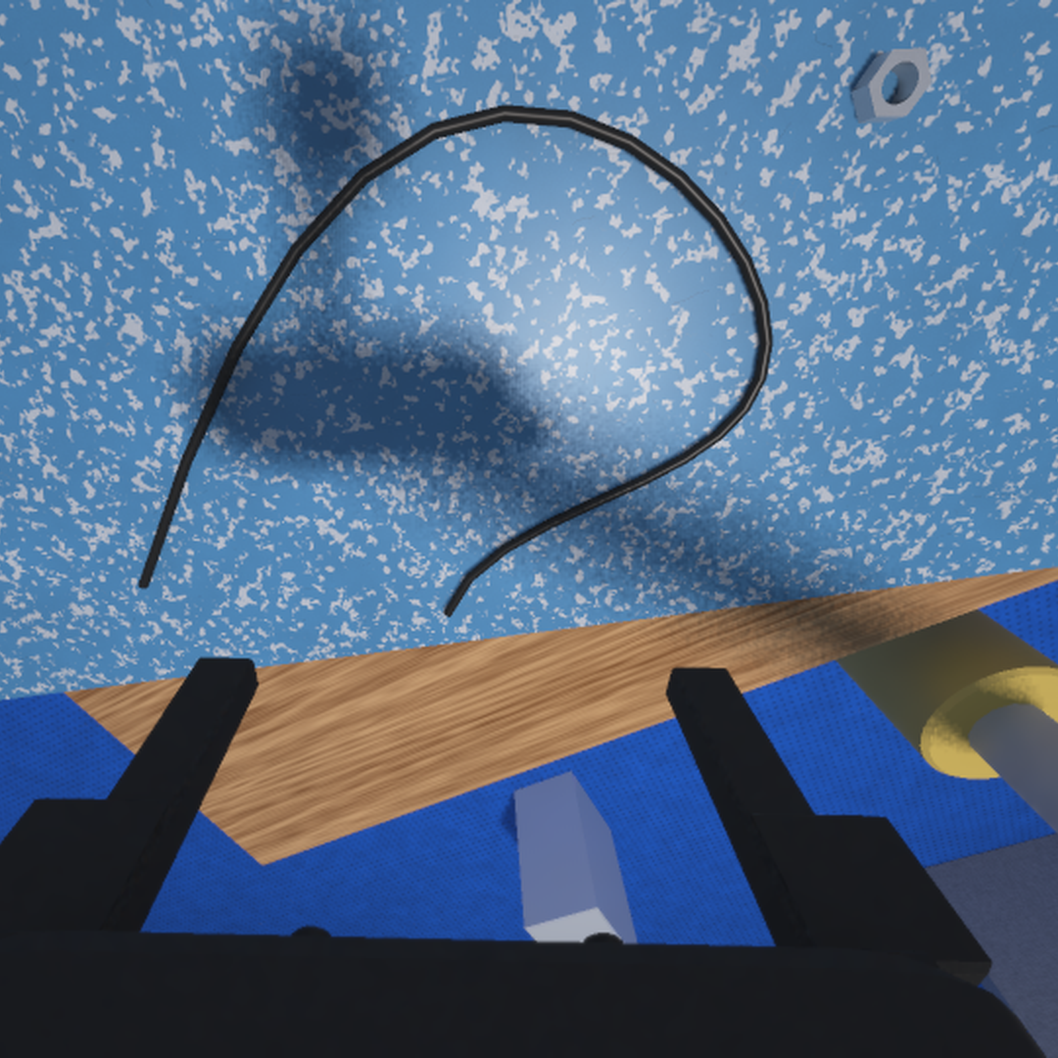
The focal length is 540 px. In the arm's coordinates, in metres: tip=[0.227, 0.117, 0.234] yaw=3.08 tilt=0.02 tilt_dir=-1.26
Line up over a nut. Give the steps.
Nut: pixel (908, 91)
Going straight down, the gripper lands at: (468, 461)
Gap right in the image ≈ 0.157 m
Gap up in the image ≈ 0.148 m
Image right, in the arm's axes = (cos(yaw), sin(yaw)) = (cos(3.08), sin(3.08)) = (-0.998, 0.062)
Image up, in the arm's axes = (-sin(yaw), cos(yaw)) = (-0.062, -0.998)
Move = gap right × image right + gap up × image up = 0.157 × (-0.998, 0.062) + 0.148 × (-0.062, -0.998) = (-0.166, -0.138) m
New position = tip + move = (0.227, 0.117) + (-0.166, -0.138) = (0.061, -0.021) m
Length of the move = √((-0.166)² + (-0.138)²) = 0.216 m
Lined up before moving (within 0.02 m)? 0.216 ≥ 0.02, so no
